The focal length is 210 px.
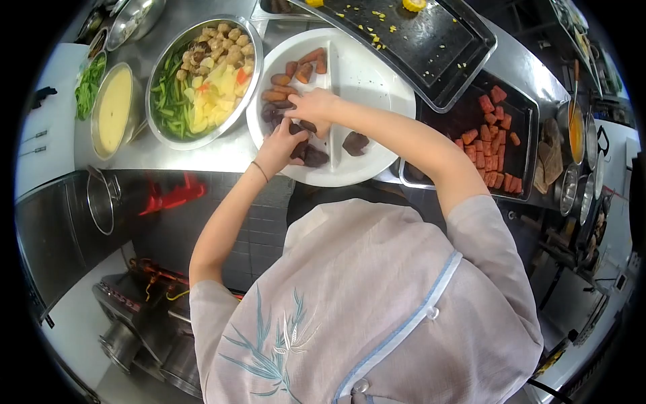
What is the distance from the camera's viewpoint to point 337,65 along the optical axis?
42.9 cm

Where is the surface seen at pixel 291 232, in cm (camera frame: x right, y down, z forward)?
(-6.9, 5.3, 35.6)

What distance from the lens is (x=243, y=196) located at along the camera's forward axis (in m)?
0.338

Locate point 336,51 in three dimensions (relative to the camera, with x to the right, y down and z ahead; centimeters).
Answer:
(1.2, -37.3, 41.4)

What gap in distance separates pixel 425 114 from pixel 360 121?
0.895ft

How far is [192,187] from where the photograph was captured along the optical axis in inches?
48.26

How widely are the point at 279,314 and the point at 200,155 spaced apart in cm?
49.1

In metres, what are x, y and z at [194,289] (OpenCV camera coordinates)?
(-0.211, 0.134, 0.248)

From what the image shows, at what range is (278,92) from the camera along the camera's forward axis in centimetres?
40.7

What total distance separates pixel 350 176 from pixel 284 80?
0.275m

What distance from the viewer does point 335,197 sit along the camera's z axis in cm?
43.4

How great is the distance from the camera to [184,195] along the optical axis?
3.909ft

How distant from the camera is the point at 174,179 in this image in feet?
3.661

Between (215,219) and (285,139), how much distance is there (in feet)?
0.643

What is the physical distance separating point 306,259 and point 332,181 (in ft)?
0.801

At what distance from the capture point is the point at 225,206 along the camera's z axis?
0.325 m

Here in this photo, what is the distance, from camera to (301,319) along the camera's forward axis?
0.177 meters
